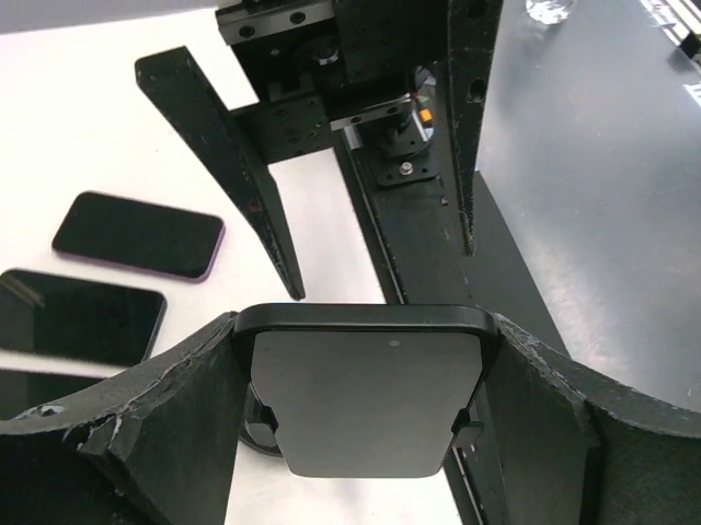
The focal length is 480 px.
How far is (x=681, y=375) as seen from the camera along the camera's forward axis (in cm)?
42.3

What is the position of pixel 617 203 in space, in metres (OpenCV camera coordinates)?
(0.295, -0.065, 0.510)

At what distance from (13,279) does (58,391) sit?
117 millimetres

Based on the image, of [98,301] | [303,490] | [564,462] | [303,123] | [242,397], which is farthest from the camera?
[98,301]

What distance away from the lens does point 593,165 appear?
534 millimetres

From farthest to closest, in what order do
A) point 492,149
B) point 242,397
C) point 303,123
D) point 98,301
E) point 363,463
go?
point 492,149
point 98,301
point 303,123
point 363,463
point 242,397

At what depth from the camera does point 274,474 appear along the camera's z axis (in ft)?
1.213

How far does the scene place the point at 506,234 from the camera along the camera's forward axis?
482 millimetres

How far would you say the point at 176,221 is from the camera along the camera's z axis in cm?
46.2

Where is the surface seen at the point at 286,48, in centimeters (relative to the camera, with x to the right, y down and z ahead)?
(-2.8, -9.3, 20.9)

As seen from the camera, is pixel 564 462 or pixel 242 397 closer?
pixel 564 462

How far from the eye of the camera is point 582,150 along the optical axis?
54.3 cm

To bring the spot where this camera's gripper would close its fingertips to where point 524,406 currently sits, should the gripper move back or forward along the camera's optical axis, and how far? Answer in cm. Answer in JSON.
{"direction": "back", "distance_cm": 4.6}

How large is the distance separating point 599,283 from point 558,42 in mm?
364

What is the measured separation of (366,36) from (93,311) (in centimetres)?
34.9

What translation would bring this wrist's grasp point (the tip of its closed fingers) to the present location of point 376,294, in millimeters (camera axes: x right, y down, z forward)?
(19, 10, 295)

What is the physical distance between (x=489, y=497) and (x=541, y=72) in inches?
20.06

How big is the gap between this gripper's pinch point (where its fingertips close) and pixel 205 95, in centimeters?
11.1

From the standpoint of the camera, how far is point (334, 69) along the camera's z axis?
223mm

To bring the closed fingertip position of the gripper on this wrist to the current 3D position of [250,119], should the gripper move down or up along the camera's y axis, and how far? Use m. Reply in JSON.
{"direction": "up", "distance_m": 0.087}

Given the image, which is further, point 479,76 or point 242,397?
point 479,76

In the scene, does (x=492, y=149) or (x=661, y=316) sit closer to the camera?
(x=661, y=316)

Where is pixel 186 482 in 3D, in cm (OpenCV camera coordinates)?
(-3.3, 4.4, 9.6)

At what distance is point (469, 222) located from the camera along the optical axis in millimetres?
228

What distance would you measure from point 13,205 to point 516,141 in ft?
1.740

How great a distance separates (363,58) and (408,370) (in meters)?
0.137

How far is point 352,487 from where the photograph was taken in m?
0.368
